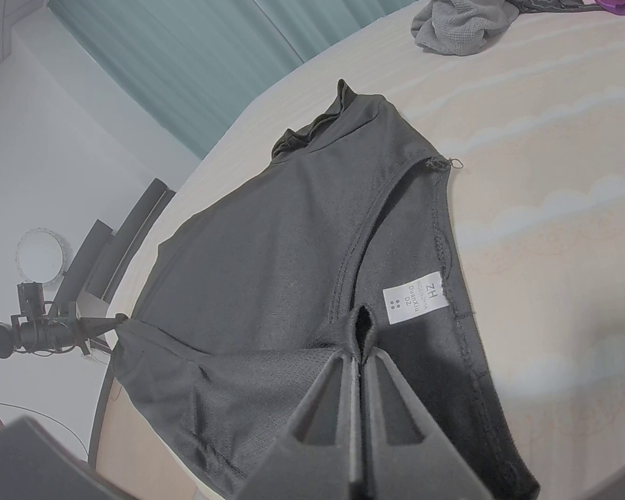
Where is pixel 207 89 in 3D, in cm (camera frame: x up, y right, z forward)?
(130.2, -93.4, 172.0)

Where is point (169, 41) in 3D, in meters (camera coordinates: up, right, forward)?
(1.554, -1.196, 1.361)

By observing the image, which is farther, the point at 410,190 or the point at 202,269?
the point at 202,269

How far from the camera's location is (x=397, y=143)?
0.546 ft

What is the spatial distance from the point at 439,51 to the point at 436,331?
338 millimetres

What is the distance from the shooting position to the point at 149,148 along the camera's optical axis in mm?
2096

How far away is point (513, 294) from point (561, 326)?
1.01 inches

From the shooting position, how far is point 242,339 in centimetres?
18.4

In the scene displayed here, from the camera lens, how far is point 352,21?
1.01m

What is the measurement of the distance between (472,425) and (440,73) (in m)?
0.32

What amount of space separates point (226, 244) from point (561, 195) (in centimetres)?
32.3

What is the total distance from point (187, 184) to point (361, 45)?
82.8 centimetres

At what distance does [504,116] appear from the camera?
0.418ft

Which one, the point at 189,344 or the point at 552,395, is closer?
the point at 552,395

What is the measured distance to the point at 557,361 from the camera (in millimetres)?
60

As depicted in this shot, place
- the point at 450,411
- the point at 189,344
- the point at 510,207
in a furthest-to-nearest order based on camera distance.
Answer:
the point at 189,344
the point at 510,207
the point at 450,411

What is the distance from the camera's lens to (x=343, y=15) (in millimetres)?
993

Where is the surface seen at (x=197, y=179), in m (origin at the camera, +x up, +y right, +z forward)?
(0.247, -0.425, 0.829)

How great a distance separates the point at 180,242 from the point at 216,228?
15.3 centimetres

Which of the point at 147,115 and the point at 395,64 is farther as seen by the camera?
the point at 147,115

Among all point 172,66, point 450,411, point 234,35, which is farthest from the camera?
point 172,66

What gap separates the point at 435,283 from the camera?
11.1 cm

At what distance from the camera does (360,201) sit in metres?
0.17
